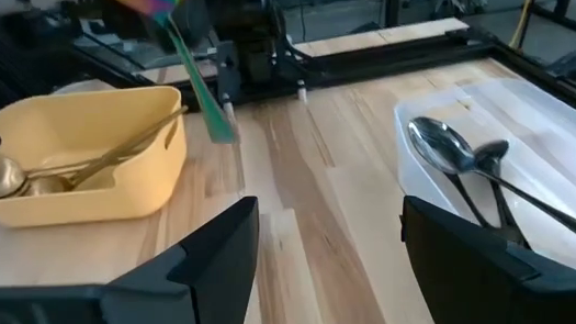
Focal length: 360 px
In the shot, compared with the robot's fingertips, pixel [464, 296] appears lower.
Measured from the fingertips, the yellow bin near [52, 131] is 17.1 in away.
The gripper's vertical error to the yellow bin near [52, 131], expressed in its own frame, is 2.8 in down.
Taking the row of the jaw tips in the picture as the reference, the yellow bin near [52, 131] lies above it.
